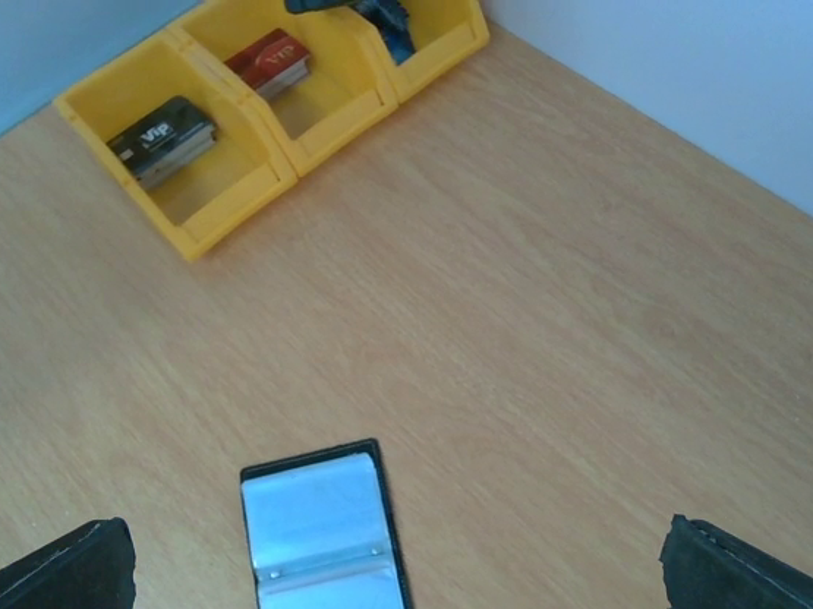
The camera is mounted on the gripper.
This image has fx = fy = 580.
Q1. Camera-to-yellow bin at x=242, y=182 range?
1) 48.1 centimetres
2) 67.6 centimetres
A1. 1)

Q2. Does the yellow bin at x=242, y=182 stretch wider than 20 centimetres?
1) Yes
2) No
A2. 2)

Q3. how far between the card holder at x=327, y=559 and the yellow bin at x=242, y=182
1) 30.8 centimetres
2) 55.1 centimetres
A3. 1)

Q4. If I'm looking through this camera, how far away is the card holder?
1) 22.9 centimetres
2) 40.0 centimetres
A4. 2)

